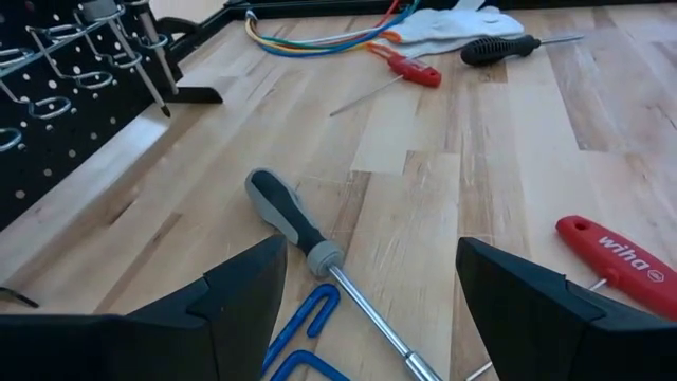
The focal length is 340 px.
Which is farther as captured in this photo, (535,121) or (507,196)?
(535,121)

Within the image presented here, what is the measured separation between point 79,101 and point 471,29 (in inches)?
17.62

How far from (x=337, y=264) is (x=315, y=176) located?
99 mm

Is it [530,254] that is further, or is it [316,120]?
[316,120]

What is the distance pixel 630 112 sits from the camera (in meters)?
0.308

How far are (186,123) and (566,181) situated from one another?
0.382 m

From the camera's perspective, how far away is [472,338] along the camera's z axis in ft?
0.609

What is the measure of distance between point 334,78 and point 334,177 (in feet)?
0.611

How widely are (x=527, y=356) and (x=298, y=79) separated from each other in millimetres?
418

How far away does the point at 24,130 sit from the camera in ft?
0.873

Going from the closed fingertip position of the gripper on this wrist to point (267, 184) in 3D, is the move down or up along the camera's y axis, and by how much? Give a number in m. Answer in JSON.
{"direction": "up", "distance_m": 0.027}

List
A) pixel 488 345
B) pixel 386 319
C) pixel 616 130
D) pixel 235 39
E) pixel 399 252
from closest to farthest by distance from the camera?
pixel 488 345, pixel 386 319, pixel 399 252, pixel 616 130, pixel 235 39

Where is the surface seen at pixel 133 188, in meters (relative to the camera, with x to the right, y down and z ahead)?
(-0.195, -0.006, 0.320)

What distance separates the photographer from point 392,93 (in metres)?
0.382

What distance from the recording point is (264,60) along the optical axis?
0.500 meters

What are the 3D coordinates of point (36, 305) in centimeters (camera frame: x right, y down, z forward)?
(-21.2, 7.6, 23.6)

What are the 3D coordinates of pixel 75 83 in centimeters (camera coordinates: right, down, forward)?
(-23.3, -9.8, 29.7)

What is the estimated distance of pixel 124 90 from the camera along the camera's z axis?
0.345 m

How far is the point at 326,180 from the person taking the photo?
0.958 ft

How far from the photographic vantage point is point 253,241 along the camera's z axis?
0.834 ft

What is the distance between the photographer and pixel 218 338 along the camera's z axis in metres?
0.063

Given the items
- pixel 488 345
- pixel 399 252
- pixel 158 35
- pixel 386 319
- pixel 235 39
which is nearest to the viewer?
pixel 488 345

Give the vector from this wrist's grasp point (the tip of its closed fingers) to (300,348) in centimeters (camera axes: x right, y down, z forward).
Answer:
(-3.3, 6.8, 8.4)

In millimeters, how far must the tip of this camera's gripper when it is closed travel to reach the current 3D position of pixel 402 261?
122

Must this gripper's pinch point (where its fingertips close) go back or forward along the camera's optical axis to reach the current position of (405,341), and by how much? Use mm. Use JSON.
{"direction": "forward", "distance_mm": 80}

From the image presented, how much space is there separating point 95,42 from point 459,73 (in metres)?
0.371

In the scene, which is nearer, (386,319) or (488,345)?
(488,345)
